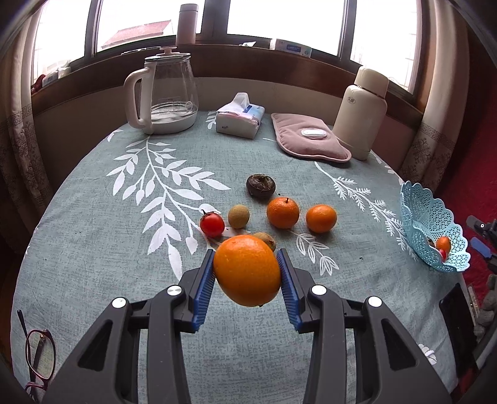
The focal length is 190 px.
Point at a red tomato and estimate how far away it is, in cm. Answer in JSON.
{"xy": [212, 224], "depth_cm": 20.4}
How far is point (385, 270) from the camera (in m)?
0.196
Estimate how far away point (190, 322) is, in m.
0.061
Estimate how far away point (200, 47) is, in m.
0.426
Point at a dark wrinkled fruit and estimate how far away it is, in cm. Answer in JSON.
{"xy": [261, 185], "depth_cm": 26.1}
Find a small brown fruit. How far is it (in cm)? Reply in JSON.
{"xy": [238, 216], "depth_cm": 21.8}
